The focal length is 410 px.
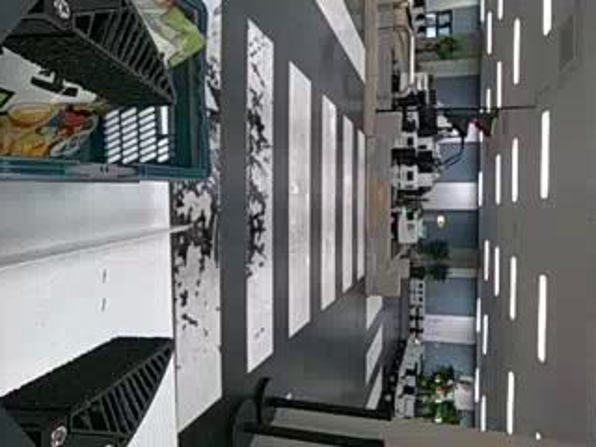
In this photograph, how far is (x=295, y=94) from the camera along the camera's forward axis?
135.64 inches

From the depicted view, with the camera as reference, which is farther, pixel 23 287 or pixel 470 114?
pixel 470 114

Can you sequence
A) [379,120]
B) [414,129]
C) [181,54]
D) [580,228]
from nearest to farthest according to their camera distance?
[181,54] < [580,228] < [379,120] < [414,129]

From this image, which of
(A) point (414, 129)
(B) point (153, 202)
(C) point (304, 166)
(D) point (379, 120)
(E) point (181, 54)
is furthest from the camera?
(A) point (414, 129)

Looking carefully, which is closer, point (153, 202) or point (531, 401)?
point (153, 202)

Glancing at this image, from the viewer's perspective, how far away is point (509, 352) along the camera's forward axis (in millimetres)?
8218

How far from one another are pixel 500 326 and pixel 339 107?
7239mm

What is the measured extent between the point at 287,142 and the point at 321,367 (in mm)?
2426

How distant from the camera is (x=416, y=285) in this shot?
587.98 inches

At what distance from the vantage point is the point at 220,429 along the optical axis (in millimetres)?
2350

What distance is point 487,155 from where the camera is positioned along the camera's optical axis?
12.213 metres

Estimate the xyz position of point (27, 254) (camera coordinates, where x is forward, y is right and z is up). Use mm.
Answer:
(424, -272, -31)

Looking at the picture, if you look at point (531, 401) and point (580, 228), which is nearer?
point (580, 228)

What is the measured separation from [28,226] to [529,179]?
7.568 meters

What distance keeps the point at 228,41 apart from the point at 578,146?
4.099 m

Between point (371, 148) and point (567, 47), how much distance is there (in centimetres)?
317.1

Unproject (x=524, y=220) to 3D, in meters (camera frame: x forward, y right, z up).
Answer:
(7.039, 4.114, 0.052)

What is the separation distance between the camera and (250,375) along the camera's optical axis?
2.697m

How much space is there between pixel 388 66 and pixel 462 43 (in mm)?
9002

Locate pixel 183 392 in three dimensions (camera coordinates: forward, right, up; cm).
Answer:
(200.1, -55.1, -82.0)

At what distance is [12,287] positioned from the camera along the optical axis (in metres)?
0.422

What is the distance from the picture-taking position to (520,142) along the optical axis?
294.72 inches

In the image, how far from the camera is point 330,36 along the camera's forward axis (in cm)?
450.8
